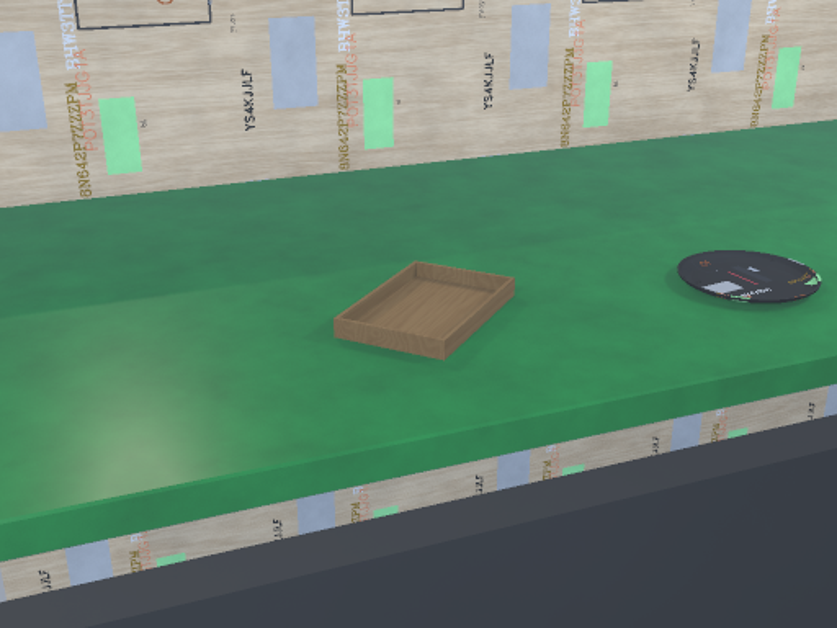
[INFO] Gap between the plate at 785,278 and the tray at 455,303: 158 millimetres
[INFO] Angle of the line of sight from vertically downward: 67 deg
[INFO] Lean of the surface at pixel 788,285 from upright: 90 deg
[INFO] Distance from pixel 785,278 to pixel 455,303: 321 millimetres
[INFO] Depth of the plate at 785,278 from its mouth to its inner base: 8 millimetres
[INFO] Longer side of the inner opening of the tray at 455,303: 146 millimetres
